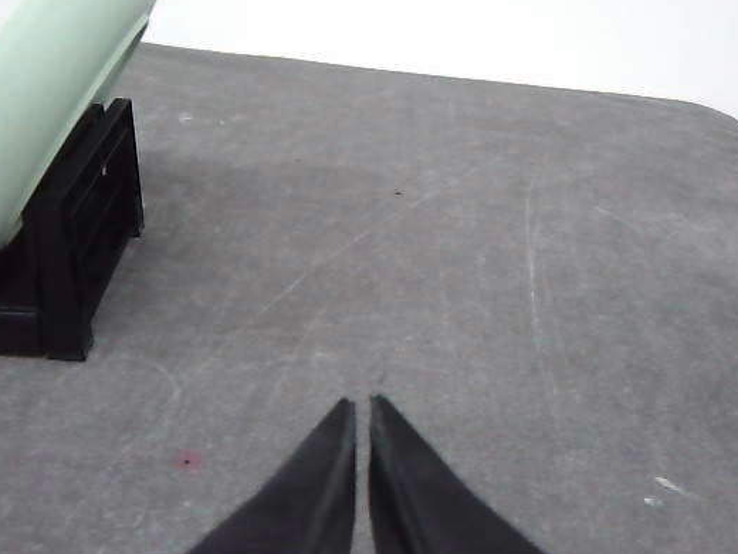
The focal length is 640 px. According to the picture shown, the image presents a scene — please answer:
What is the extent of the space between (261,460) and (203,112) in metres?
0.362

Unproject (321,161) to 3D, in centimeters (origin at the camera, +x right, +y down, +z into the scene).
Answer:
(-3.6, -8.8, 48.3)

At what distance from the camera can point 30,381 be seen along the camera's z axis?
0.272 m

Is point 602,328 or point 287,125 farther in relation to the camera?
point 287,125

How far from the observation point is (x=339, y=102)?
591 millimetres

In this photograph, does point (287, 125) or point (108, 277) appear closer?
point (108, 277)

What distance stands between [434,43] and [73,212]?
51.1cm

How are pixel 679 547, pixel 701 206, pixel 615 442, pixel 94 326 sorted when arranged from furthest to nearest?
pixel 701 206 → pixel 94 326 → pixel 615 442 → pixel 679 547

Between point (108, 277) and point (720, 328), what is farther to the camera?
point (720, 328)

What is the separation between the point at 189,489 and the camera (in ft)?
0.781

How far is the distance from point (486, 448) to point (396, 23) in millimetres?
519

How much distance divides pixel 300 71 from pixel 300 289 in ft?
1.239

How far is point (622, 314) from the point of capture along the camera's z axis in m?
0.365

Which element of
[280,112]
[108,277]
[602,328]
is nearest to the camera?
[108,277]

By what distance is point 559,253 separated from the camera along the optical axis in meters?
0.413

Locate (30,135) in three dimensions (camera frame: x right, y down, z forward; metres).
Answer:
(-0.110, -0.046, 0.208)

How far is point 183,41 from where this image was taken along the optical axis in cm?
67.1

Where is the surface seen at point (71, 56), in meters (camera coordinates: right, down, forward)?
(-0.097, -0.072, 0.208)

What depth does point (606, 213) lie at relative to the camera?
0.467 m

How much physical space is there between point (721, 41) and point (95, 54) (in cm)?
67.6

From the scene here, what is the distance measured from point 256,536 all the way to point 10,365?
24.6 centimetres

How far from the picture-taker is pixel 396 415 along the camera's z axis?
4.56 inches

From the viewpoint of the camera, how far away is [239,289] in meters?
0.341
